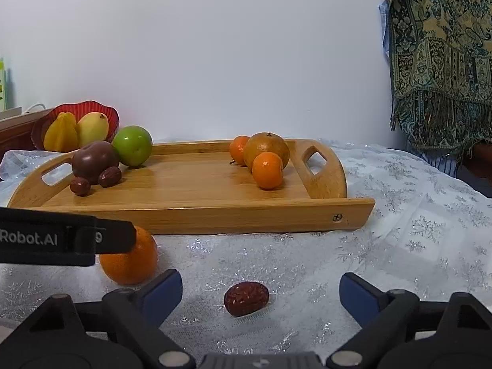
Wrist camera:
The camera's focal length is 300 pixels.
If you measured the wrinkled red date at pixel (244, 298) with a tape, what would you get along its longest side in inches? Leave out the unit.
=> 1.0
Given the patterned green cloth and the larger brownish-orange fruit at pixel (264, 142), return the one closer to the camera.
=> larger brownish-orange fruit
